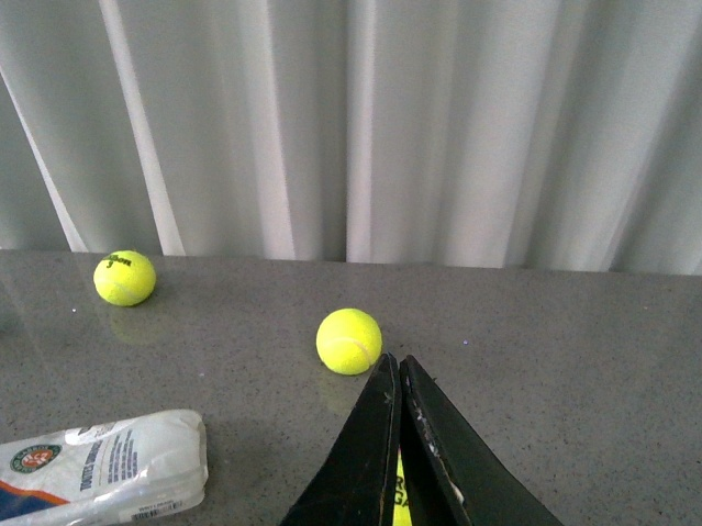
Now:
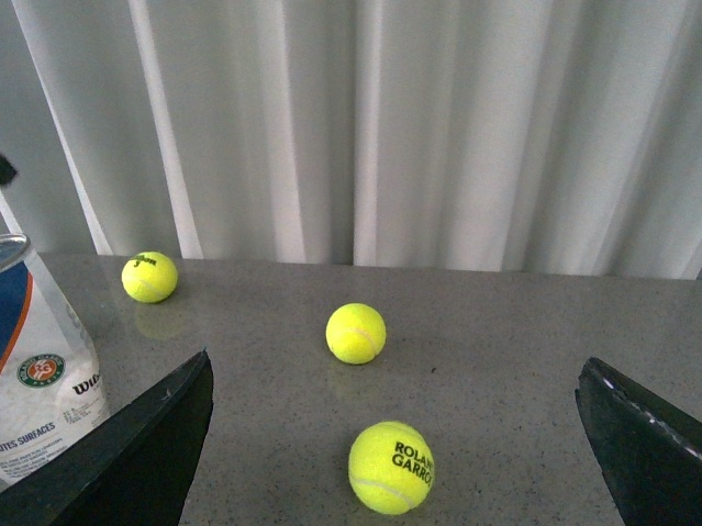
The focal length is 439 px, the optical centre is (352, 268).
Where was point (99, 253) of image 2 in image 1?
[73, 250]
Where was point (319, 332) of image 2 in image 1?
[309, 337]
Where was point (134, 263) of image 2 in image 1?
[107, 263]
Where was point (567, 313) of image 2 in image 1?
[575, 314]
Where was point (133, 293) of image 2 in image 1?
[107, 296]
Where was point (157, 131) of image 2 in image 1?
[130, 118]
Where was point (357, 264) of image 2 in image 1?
[350, 260]
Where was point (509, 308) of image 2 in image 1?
[513, 308]
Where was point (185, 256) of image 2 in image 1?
[165, 252]
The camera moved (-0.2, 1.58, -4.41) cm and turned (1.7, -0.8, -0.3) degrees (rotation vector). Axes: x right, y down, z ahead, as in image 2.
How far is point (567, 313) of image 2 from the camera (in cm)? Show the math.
Same point in image 1: (575, 314)
Lens distortion: small
Corrected for the turn = (575, 314) rotated by (-1.7, 0.8, 0.3) degrees = (583, 329)
Parallax in x = 583 - 567 = 16 px
Pixels from centre = 583 - 352 = 231 px
Depth = (focal length × move right - pixels from centre × move ahead) / parallax = (439 × (-0.2) - 231 × (-4.41)) / 16 = (-87.8 - (-1018.71)) / 16 = 930.91 / 16 = 58.2 cm
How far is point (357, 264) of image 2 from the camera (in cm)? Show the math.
Same point in image 1: (350, 260)
Lens distortion: small
Corrected for the turn = (350, 260) rotated by (-1.7, 0.8, 0.3) degrees = (356, 273)
Parallax in y = 273 - 264 = 9 px, too small to triangulate
Depth ≈ 70.4 cm
